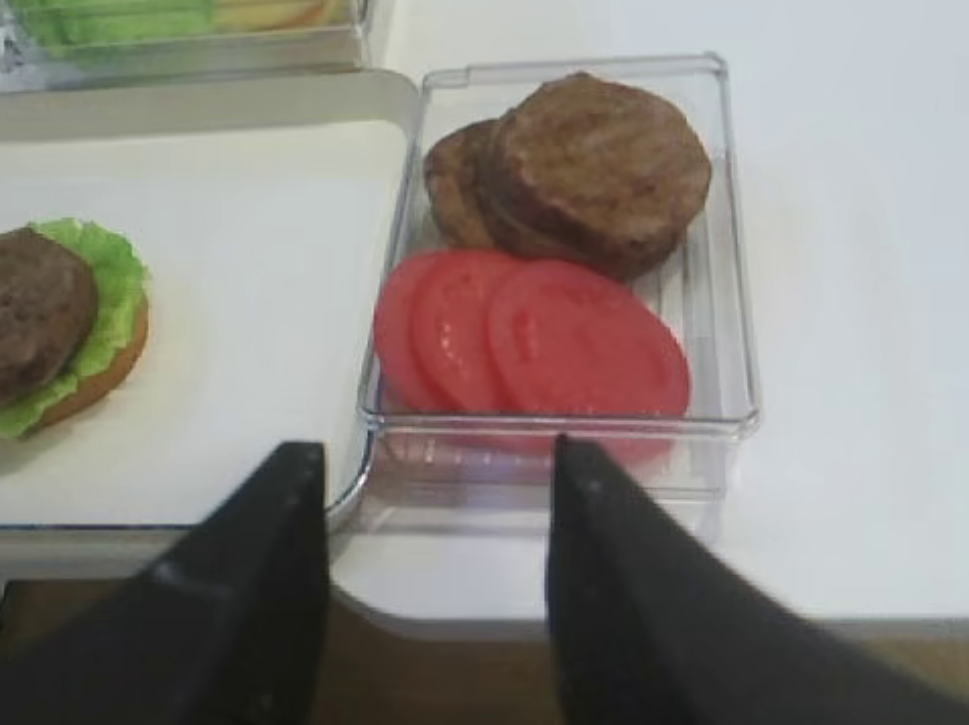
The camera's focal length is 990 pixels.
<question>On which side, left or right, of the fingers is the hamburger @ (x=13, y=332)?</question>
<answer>left</answer>
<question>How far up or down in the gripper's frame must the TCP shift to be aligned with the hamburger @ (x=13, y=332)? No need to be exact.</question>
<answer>down 8 cm</answer>
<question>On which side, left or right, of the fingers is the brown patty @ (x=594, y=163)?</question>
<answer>right</answer>
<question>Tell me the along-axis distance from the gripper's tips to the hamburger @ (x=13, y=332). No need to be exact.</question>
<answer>26 cm</answer>
